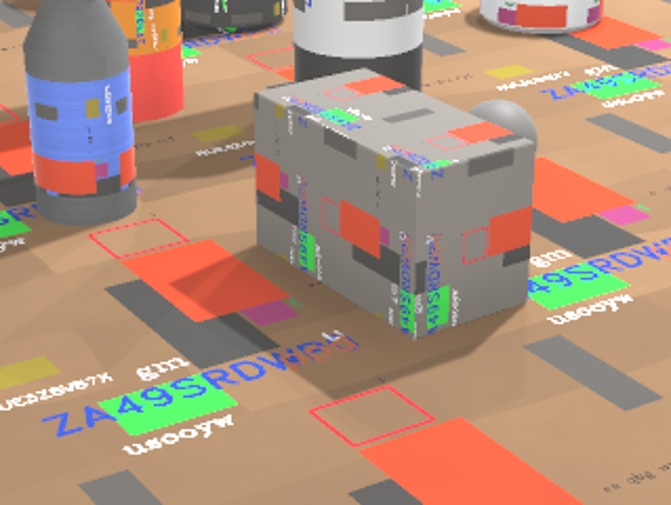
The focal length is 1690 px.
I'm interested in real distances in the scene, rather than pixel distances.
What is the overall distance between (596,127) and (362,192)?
0.921 feet

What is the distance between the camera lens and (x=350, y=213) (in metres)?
0.748

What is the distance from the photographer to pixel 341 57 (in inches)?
37.98

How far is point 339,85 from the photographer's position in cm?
80.1

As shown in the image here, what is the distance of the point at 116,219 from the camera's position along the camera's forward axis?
851 mm

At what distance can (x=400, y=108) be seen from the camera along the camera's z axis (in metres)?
0.771

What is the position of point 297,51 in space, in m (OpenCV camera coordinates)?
(-0.022, -0.117, 0.987)

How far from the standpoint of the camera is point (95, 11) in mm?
815

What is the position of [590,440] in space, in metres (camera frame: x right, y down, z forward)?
(0.099, 0.073, 0.653)

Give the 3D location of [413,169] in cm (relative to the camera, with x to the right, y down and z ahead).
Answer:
(3.2, -3.4, 70.2)

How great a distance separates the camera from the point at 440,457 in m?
0.641

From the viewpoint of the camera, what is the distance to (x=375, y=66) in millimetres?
967

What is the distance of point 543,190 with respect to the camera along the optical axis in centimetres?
88.8
